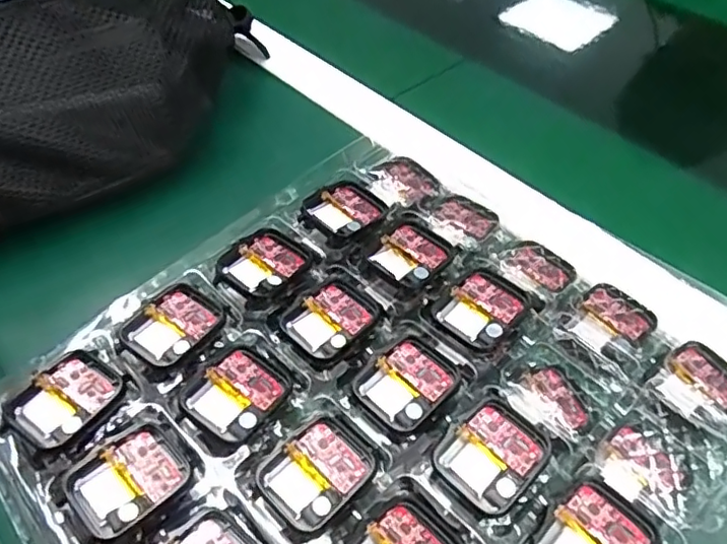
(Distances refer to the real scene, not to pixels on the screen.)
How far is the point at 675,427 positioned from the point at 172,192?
0.309 m

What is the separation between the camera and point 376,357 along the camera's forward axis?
0.282 m

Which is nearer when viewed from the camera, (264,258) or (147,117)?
(264,258)

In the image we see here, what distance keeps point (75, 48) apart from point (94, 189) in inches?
3.12

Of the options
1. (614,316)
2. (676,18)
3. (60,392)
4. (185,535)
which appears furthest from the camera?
(676,18)

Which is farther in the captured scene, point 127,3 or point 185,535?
point 127,3

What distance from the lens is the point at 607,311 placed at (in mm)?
309

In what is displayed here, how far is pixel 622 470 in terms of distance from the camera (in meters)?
0.254

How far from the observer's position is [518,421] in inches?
10.21

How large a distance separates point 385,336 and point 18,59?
246 mm

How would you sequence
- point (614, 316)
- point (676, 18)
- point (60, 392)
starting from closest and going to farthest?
point (60, 392) → point (614, 316) → point (676, 18)

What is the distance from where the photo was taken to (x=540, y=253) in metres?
0.330

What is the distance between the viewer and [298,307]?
30.2 centimetres

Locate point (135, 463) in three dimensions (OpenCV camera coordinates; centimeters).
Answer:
(-9.4, 7.9, 24.9)

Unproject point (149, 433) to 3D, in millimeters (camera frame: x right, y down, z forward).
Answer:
(-91, 69, 258)

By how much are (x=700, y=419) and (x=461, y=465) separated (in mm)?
111

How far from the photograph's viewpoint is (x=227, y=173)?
40.4 cm

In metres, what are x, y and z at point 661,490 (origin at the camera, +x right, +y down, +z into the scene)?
(0.122, 0.090, 0.247)

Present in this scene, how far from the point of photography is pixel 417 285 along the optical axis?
30.5cm

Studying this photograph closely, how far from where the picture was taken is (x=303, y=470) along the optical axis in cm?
25.0

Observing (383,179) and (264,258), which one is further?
(383,179)

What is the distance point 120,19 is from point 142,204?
0.108 m

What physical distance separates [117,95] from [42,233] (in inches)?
3.58
